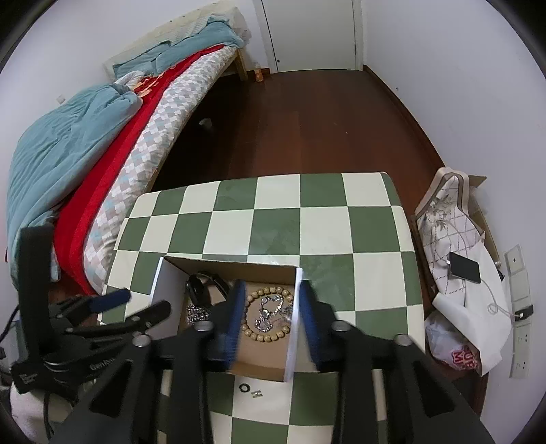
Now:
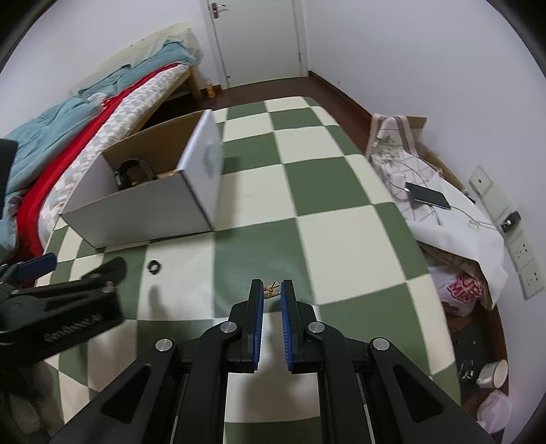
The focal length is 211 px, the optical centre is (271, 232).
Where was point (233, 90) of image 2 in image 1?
[283, 76]
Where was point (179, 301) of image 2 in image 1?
[266, 412]
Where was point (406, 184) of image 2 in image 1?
[449, 255]
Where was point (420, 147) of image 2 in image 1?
[472, 203]
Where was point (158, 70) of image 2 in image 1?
[202, 52]
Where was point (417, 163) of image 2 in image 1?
[465, 222]
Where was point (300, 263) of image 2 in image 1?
hidden
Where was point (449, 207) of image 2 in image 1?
[479, 281]
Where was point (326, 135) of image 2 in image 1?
[399, 269]
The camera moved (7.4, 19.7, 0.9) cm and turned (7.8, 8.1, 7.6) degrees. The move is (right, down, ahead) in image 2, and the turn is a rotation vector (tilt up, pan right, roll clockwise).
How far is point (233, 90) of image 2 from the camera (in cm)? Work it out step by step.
Same point in image 1: (283, 76)
Lens distortion: too large to triangulate
Depth by eye: about 173.8 cm
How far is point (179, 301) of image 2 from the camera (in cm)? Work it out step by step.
Same point in image 1: (266, 412)
Lens distortion: too large to triangulate
Depth by eye: about 15.2 cm
